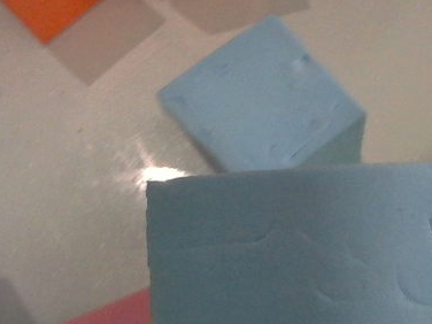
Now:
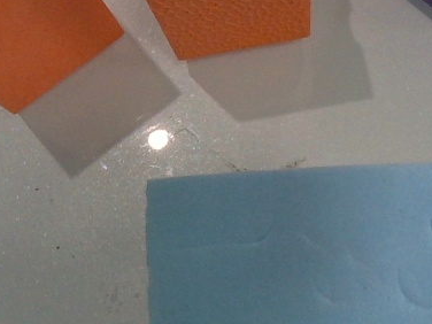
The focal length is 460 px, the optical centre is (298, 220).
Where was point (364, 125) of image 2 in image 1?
[305, 27]
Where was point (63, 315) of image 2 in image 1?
[88, 182]
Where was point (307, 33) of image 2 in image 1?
out of view
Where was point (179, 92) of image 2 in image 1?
[165, 19]
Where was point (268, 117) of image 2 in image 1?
[232, 29]
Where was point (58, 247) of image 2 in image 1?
[81, 136]
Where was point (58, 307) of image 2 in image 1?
[83, 177]
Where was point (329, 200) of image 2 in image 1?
moved
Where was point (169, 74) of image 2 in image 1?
[157, 8]
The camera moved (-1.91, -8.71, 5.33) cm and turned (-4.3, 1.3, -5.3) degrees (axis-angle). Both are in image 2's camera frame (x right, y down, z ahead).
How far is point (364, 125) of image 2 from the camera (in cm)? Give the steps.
In image 1: (305, 27)
Lens distortion: small
Corrected for the turn = (305, 27) rotated by (4.3, -1.3, 5.3) degrees = (315, -14)
Shift in y = -14 - 125 = -139 px
Pixels from centre = -14 - 220 = -234 px
Depth = (focal length * move down - pixels from centre * move ahead) / shift = (460 * (-8.71) - (-234) * 5.33) / (-139) = (-4006.6 - (-1247.22)) / (-139) = -2759.38 / (-139) = 19.9 cm
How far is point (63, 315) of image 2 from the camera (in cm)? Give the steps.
In image 1: (88, 182)
Lens distortion: small
Corrected for the turn = (88, 182) rotated by (4.3, -1.3, 5.3) degrees = (79, 126)
Shift in y = 126 - 315 = -189 px
Pixels from centre = 126 - 220 = -94 px
Depth = (focal length * move down - pixels from centre * move ahead) / shift = (460 * (-8.71) - (-94) * 5.33) / (-189) = (-4006.6 - (-501.02)) / (-189) = -3505.58 / (-189) = 18.5 cm
